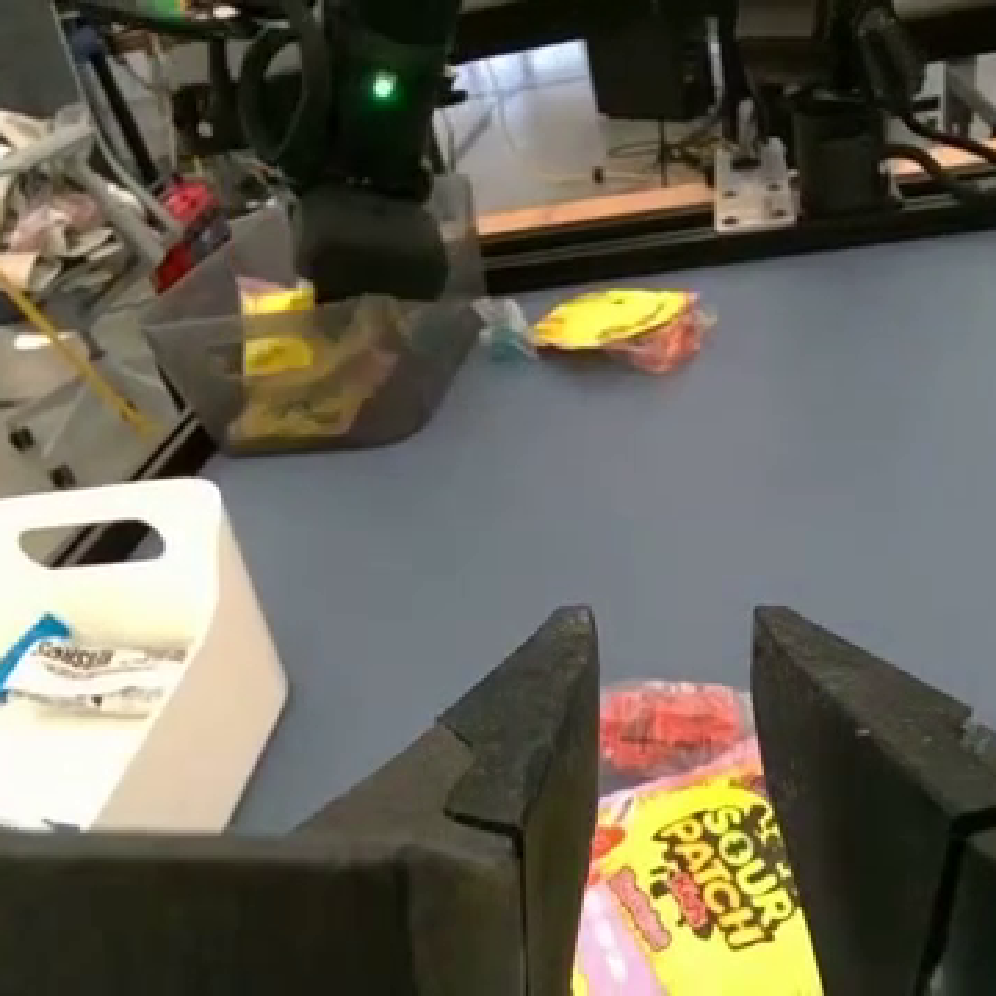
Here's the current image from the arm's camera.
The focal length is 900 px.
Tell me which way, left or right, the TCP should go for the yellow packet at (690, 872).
right

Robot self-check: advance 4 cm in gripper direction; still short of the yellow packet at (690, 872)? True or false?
true

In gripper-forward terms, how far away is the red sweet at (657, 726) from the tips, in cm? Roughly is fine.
14

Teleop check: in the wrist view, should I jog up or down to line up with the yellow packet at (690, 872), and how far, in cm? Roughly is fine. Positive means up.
-11

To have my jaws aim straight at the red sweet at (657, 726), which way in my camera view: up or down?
down

